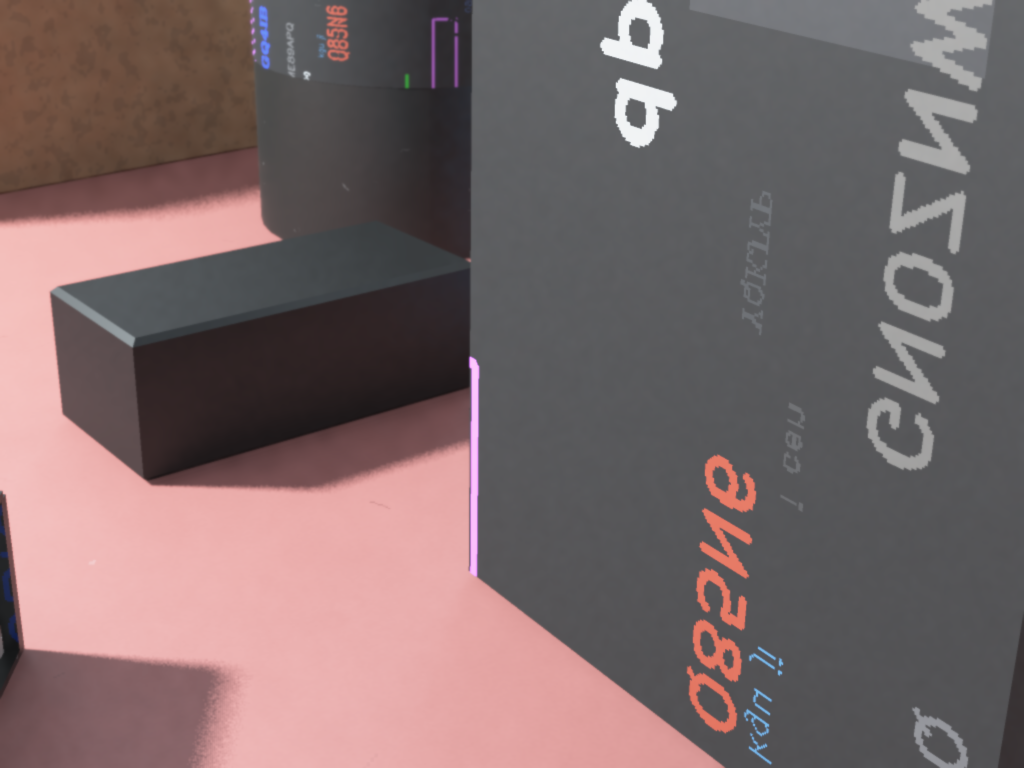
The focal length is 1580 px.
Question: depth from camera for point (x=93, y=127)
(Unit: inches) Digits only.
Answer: 16.4

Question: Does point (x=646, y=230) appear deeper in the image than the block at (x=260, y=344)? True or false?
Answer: False

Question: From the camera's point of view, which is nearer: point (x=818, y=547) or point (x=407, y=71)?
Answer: point (x=818, y=547)

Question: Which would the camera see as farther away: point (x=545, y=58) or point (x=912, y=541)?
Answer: point (x=545, y=58)

